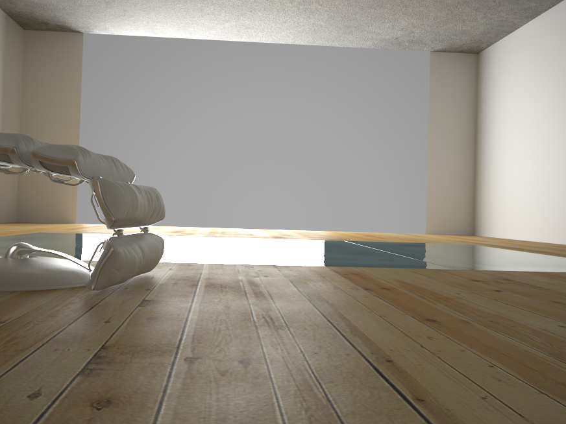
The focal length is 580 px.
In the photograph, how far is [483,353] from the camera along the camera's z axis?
98 centimetres

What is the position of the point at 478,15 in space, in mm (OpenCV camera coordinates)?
(2141, -2150, 6308)

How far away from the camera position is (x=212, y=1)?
6.06 metres

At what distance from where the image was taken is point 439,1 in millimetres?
5914

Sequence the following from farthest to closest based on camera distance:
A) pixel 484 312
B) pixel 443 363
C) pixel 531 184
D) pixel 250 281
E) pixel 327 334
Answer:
pixel 531 184, pixel 250 281, pixel 484 312, pixel 327 334, pixel 443 363

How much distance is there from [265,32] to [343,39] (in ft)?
3.30

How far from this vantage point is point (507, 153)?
6.90 m

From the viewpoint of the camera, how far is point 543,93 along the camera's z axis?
614 cm

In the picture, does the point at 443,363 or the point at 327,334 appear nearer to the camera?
the point at 443,363

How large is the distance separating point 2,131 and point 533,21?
6.16m

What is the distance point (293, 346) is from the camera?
98 centimetres

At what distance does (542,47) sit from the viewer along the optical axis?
6170 mm

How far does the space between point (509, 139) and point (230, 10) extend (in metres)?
3.58

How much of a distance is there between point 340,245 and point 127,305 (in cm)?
299

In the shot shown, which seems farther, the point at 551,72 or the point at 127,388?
the point at 551,72

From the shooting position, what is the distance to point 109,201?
57.3 inches

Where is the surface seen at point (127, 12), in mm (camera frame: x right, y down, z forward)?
(-1770, -2273, 6465)

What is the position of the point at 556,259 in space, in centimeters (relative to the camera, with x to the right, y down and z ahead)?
(163, 28, 348)

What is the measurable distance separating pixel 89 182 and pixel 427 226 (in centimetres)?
670

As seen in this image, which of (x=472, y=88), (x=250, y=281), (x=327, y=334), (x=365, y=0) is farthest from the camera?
(x=472, y=88)

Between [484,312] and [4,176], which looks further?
[4,176]

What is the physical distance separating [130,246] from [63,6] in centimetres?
568

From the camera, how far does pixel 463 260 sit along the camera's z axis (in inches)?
121
